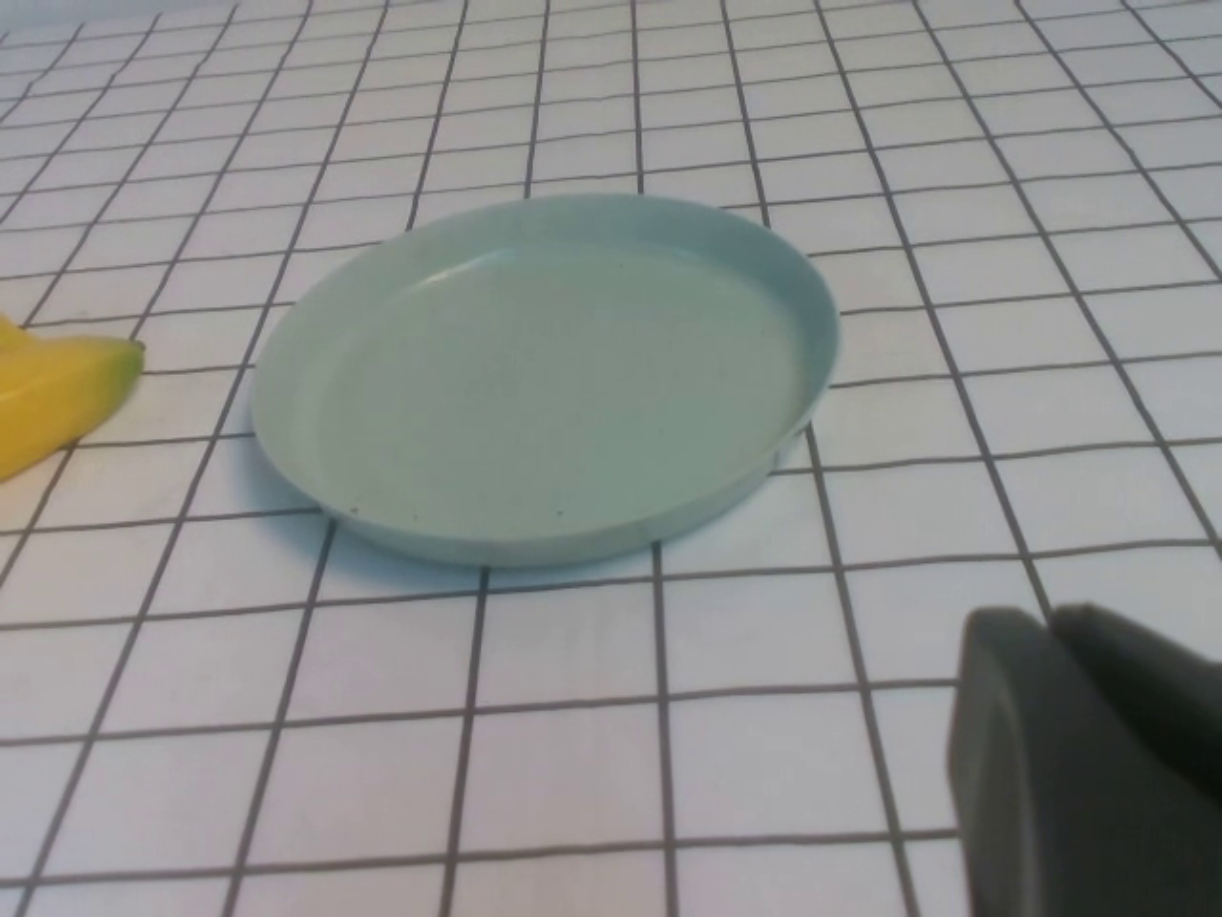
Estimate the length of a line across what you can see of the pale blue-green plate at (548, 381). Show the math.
Physical span ≈ 18.1 cm
Opposite edges: (255, 417), (837, 345)
Span in pixels = √((837 − 255)² + (417 − 345)²) = 586 px
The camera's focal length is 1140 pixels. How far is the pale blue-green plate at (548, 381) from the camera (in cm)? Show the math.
Depth = focal length × physical span / span in pixels = 1140 × 18.1 / 586 = 35.2 cm
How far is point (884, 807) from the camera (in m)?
0.254
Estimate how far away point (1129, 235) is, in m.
0.423
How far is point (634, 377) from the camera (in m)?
0.377
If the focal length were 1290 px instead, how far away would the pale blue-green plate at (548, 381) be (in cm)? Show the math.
Depth = focal length × physical span / span in pixels = 1290 × 18.1 / 586 = 39.8 cm
